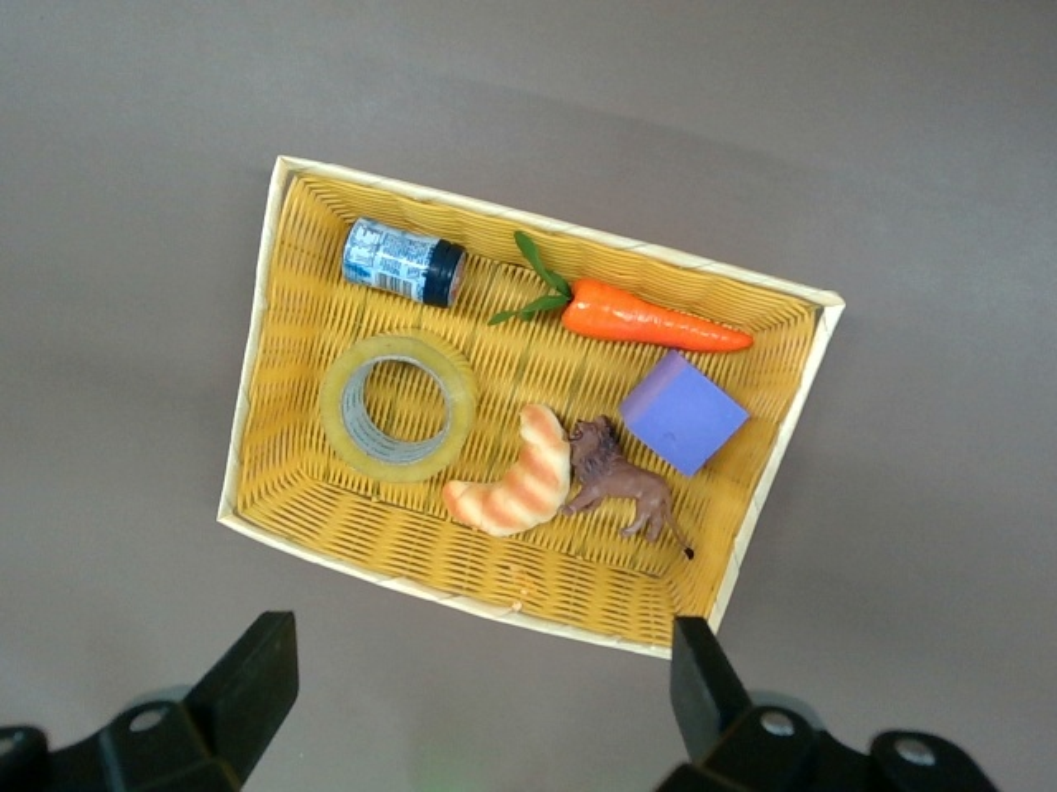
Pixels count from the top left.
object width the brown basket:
381 mm.
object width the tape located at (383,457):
112 mm.
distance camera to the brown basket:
514 mm.
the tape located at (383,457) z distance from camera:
481 mm.
